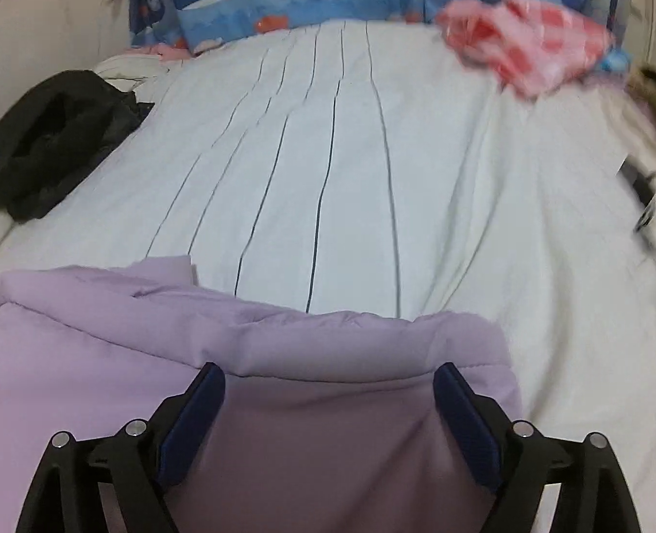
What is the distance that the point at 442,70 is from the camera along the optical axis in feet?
1.242

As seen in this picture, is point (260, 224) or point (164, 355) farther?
point (260, 224)

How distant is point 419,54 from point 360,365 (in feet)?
1.753

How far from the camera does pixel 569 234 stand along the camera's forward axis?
176mm

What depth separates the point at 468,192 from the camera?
22.1cm

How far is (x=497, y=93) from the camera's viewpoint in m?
0.326

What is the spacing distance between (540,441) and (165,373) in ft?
0.540

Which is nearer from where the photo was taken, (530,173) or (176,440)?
(176,440)

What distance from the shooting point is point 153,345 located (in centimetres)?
13.9

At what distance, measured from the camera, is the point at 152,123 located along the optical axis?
452 millimetres

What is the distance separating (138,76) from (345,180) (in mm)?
781

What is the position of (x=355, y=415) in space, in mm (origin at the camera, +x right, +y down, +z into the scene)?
(12, 63, 116)

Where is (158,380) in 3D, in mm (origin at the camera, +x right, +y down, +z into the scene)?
(-89, 58, 131)

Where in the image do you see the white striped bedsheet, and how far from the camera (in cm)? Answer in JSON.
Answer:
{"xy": [353, 164], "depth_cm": 26.6}

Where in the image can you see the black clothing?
(43, 141)

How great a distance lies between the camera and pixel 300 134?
0.314 m

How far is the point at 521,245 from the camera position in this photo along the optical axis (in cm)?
17.6

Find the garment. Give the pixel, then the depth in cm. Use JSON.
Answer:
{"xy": [184, 338], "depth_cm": 13.9}

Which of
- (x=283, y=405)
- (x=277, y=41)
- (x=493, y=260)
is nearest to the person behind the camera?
(x=283, y=405)

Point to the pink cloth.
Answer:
(533, 42)

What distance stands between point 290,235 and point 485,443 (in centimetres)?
18.8
